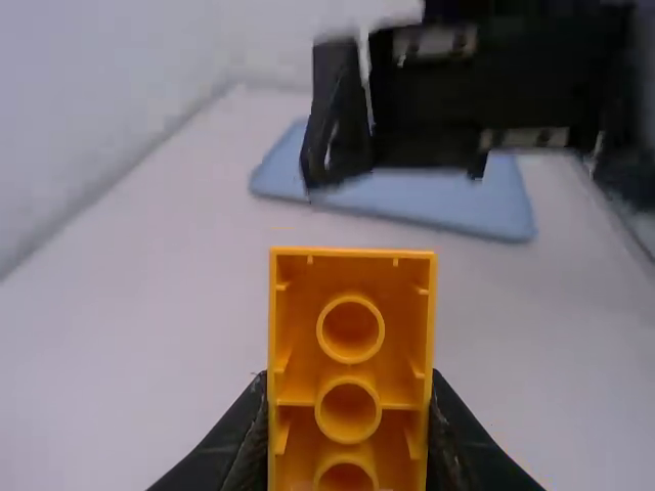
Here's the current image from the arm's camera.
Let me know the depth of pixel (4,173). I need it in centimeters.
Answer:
39.4 cm
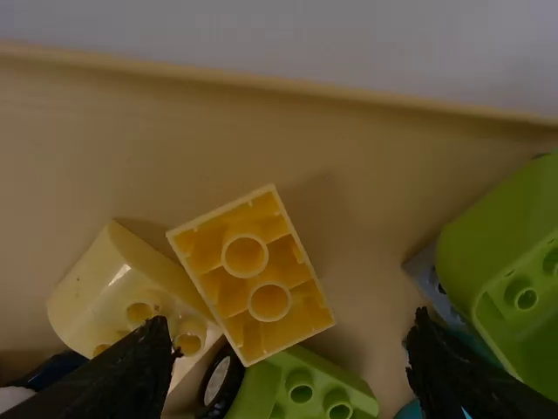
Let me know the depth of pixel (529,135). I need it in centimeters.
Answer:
12.5 cm
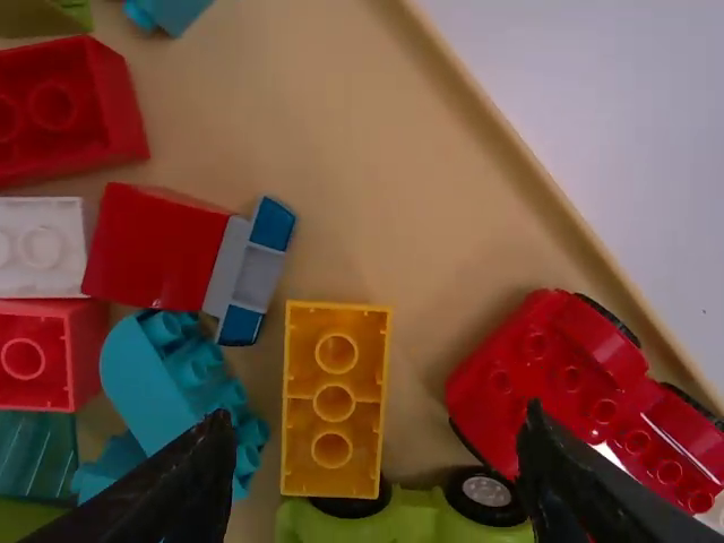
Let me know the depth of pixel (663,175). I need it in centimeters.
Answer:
15.1 cm
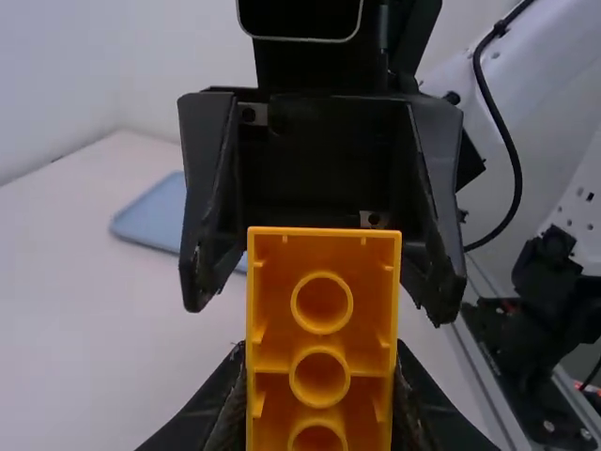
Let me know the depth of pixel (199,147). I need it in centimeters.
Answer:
10.9 cm
